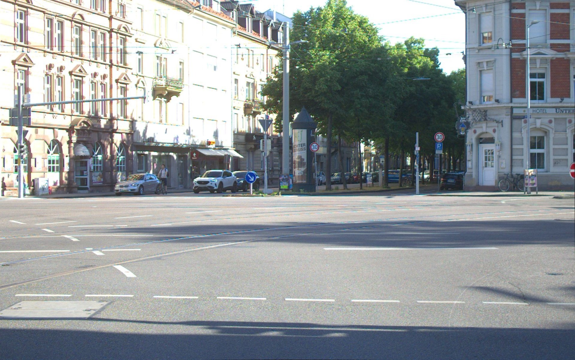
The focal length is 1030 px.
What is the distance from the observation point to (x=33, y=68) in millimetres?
62247

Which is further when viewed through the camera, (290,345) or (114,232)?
(114,232)

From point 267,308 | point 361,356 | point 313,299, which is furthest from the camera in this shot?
point 313,299

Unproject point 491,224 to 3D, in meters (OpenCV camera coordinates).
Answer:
(4.68, 1.08, 23.26)

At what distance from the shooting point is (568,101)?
188ft

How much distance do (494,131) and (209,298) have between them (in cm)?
4980

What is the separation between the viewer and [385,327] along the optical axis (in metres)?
9.30

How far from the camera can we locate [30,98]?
5809cm

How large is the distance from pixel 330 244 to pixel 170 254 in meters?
3.61

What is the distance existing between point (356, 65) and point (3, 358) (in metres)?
62.1

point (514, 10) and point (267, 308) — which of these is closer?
point (267, 308)

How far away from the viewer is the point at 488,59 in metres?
58.8

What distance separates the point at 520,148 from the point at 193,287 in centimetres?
4799

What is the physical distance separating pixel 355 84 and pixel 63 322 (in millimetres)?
61323

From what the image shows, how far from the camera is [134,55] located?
75582 mm

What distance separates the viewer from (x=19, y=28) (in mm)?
60547

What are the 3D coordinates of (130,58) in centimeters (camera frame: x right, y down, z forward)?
(-1136, -854, 7497)

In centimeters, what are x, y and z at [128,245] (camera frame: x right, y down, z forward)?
(-266, 117, 1741)

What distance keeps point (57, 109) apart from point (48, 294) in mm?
55429

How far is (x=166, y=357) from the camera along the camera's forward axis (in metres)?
7.82

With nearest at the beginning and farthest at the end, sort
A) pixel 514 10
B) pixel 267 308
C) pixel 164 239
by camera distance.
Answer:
pixel 267 308 < pixel 164 239 < pixel 514 10

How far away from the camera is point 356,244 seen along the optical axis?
58.5ft

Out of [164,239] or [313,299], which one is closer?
[313,299]
